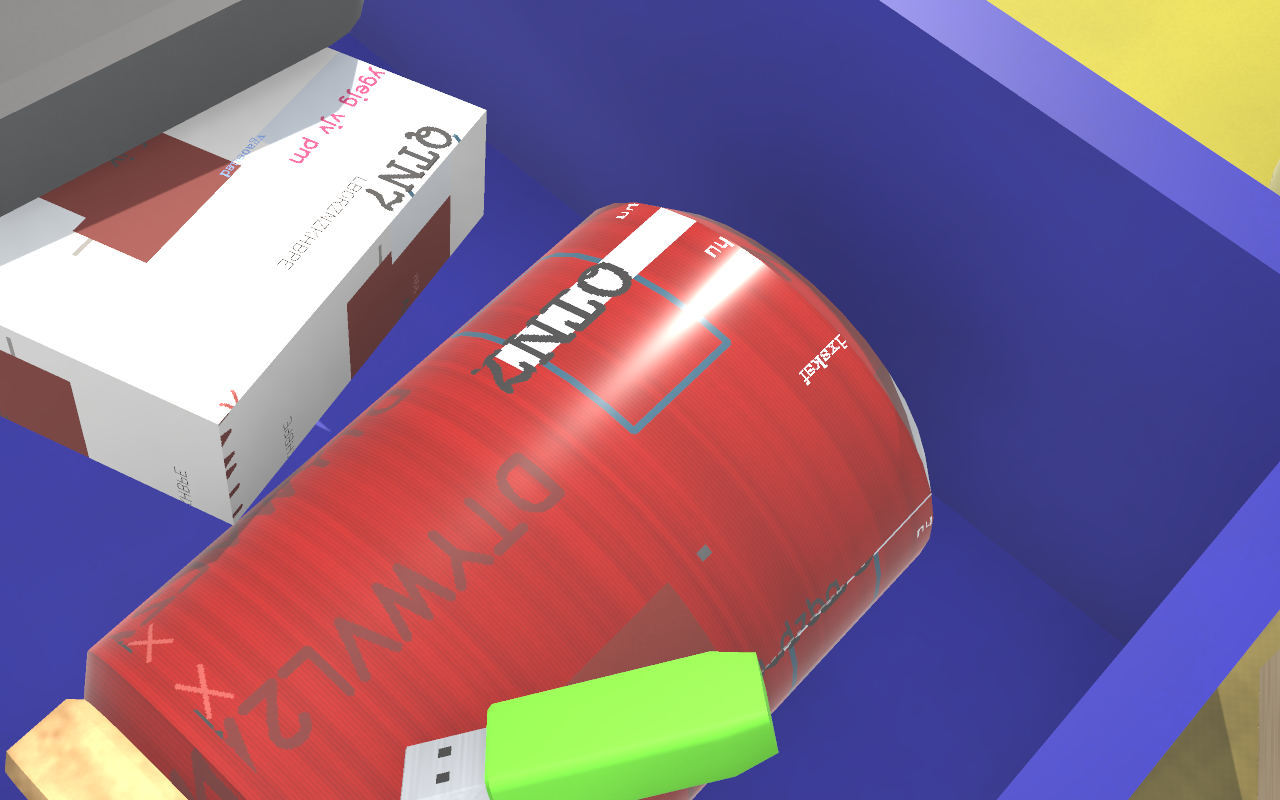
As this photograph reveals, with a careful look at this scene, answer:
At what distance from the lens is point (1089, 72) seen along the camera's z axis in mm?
246

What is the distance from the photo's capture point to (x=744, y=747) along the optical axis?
8.55 inches

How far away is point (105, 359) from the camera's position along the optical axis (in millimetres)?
254

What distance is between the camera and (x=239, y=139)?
0.29 meters

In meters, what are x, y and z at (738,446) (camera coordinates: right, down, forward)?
(0.015, 0.007, 0.258)

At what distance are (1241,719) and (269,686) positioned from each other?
0.19m

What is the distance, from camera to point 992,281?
0.28 m

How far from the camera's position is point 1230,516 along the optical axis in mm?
276

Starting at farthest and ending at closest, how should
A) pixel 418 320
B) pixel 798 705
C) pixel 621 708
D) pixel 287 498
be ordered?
pixel 418 320, pixel 798 705, pixel 287 498, pixel 621 708

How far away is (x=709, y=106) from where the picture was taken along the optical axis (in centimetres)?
30.5

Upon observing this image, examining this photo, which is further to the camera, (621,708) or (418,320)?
(418,320)

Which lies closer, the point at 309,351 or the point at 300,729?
the point at 300,729

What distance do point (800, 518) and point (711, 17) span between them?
0.282 feet

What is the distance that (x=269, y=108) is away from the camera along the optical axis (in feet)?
0.96

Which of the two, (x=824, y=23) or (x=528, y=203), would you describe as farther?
(x=528, y=203)

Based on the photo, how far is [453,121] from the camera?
0.29m

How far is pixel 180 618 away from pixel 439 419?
48 millimetres

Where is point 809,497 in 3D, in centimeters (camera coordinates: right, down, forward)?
(2.6, 1.5, 26.3)

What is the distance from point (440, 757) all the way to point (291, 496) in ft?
0.18

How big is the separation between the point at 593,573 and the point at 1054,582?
12.2 centimetres

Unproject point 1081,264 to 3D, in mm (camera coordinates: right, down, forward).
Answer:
(67, -20, 260)

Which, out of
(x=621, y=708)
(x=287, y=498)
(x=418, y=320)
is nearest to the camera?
(x=621, y=708)
